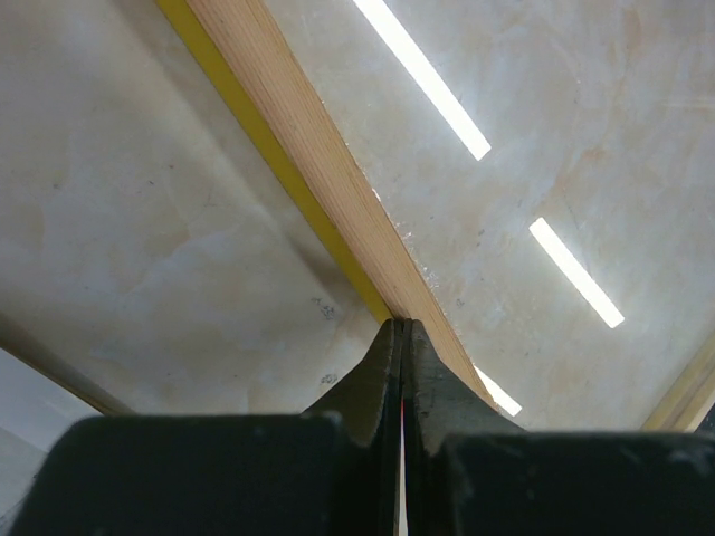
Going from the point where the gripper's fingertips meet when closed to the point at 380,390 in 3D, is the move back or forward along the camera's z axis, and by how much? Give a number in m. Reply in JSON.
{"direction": "back", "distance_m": 0.058}

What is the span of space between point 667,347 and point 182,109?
301 millimetres

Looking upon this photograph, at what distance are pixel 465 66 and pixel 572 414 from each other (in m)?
0.188

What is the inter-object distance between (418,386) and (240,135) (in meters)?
0.080

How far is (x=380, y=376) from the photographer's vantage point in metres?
0.098

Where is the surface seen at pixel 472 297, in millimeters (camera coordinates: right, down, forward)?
(45, 12, 187)

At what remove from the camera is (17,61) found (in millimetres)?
105

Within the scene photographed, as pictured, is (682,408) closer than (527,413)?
No

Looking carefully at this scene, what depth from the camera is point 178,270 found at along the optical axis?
0.130 metres

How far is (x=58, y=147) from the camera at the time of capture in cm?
11.1

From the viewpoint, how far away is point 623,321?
0.820 ft

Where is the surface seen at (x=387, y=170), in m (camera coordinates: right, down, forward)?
(0.010, -0.031, 0.153)

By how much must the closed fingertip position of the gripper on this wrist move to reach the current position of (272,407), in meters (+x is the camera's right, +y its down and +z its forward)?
(-0.041, 0.024, 0.006)

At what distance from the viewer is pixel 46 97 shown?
0.355 feet

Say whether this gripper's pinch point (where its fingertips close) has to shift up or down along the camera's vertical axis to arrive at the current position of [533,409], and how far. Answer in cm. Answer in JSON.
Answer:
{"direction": "down", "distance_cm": 4.9}

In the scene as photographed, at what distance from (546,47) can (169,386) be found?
0.562ft

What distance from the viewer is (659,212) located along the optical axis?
241mm

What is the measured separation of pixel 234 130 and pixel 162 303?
0.049 m

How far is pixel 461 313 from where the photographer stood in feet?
0.610

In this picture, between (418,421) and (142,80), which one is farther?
(142,80)

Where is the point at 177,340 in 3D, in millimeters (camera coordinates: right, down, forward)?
(-48, 19, 135)

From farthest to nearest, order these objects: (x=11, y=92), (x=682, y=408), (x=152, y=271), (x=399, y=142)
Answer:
(x=682, y=408) → (x=399, y=142) → (x=152, y=271) → (x=11, y=92)

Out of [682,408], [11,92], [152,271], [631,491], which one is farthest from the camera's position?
[682,408]

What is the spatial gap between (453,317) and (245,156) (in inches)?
3.86

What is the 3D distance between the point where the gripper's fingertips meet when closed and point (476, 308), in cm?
5.3

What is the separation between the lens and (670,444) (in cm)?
3.0

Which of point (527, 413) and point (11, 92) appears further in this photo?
point (527, 413)
